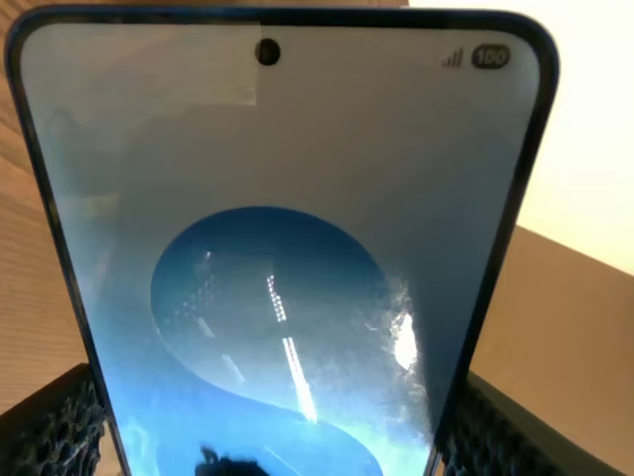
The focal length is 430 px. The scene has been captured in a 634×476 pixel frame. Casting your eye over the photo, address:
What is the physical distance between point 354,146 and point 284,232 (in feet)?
0.058

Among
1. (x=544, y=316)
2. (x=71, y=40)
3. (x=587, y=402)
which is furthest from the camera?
(x=544, y=316)

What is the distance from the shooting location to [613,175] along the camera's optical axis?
1.755 ft

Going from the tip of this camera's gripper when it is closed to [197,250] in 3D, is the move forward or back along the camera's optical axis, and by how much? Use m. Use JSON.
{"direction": "back", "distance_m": 0.024}

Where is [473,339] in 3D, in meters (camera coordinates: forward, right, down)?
(0.080, 0.028, 0.018)

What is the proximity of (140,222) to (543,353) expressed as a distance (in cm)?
79.6

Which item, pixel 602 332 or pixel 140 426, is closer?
pixel 140 426

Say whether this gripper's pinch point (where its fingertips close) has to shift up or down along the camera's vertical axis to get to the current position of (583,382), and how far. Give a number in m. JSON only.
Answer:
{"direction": "down", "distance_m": 0.191}

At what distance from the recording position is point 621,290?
0.724 m

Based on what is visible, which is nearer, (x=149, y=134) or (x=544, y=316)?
(x=149, y=134)

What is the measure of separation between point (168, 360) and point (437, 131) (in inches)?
2.46

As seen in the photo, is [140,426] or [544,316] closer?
[140,426]

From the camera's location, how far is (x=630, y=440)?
66.3 centimetres

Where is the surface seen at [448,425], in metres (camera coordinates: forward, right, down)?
(0.090, 0.027, 0.038)

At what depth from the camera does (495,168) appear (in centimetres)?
6.6

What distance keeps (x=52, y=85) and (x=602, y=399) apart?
2.721 feet

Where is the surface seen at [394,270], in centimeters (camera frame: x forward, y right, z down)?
(7.4, 1.3, 0.5)

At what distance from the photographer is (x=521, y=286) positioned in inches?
30.57

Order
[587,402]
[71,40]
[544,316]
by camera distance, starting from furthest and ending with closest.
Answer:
[544,316] > [587,402] > [71,40]

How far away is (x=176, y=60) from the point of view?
5.9cm

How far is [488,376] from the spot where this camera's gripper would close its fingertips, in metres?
0.744

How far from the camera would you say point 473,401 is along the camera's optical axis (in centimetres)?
8.2

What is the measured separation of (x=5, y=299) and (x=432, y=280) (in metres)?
0.272

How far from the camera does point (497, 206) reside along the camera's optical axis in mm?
69

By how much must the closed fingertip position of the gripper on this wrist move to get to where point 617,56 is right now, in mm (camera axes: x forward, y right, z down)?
(290, 263, -188)

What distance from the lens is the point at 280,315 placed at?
0.253 feet

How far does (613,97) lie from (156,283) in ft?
1.603
